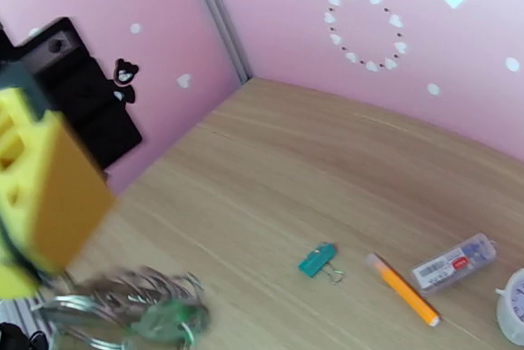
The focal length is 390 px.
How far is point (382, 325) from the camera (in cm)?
42.5
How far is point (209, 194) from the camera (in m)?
0.691
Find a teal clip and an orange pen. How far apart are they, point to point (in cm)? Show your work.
Teal clip: pixel (319, 258), depth ≈ 50.8 cm
Orange pen: pixel (390, 275), depth ≈ 45.0 cm
Gap in the image plane ≈ 8.4 cm
Depth gap = 50.8 - 45.0 = 5.8 cm
Straight-line distance = √(gap in the image plane² + depth gap²) = √(8.4² + 5.8²) = 10.2 cm
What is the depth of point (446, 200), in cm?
49.2
